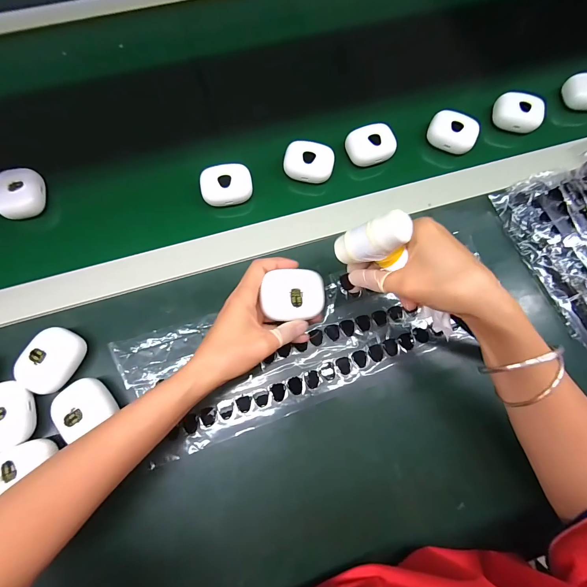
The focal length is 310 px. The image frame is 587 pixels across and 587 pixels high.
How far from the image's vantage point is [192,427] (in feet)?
0.982

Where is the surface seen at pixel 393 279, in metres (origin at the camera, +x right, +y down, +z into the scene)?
(0.077, -0.010, 0.238)

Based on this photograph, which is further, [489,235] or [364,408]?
[489,235]

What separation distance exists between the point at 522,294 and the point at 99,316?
1.530ft

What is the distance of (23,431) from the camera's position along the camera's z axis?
0.924 ft

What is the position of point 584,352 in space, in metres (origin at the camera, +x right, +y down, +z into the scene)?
(0.309, 0.063, 0.331)

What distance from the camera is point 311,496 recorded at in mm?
288

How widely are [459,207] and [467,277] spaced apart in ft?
0.644

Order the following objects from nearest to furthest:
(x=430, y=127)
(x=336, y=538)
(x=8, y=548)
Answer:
(x=8, y=548) → (x=336, y=538) → (x=430, y=127)

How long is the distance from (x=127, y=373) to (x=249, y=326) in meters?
0.152

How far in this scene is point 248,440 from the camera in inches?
11.78

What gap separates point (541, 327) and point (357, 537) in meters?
0.290

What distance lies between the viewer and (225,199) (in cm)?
36.1

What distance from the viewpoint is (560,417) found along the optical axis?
22.9 cm

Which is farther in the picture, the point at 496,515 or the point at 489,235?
the point at 489,235

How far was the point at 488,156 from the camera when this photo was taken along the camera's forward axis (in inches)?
17.72

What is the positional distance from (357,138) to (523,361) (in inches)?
11.69

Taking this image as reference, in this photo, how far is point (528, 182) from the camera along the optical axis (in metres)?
0.364

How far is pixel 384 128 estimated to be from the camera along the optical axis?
1.249 feet

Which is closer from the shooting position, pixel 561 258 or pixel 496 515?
pixel 496 515

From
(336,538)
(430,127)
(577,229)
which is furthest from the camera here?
(430,127)

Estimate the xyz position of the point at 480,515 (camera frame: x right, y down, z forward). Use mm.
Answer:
(171, 203, 283)

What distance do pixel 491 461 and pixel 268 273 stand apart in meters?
0.284
